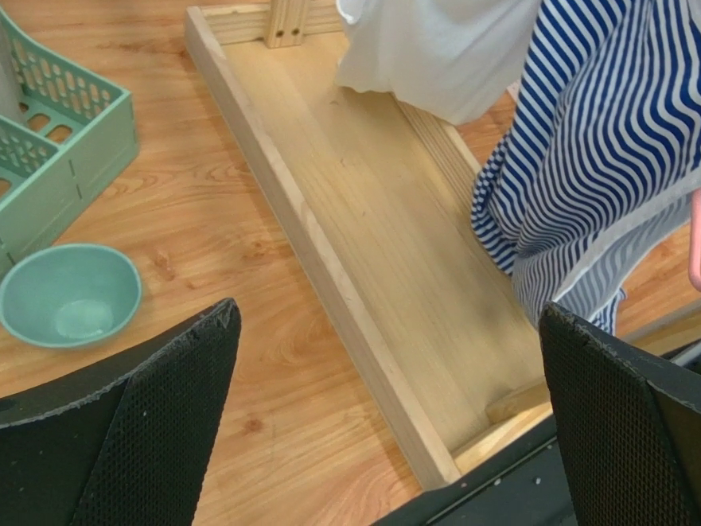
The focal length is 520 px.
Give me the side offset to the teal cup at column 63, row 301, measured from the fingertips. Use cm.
27.6 centimeters to the left, more or less.

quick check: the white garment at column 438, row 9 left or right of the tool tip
For the white garment at column 438, row 9, it's right.

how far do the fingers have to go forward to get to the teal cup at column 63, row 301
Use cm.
Something like 15.5 centimeters.

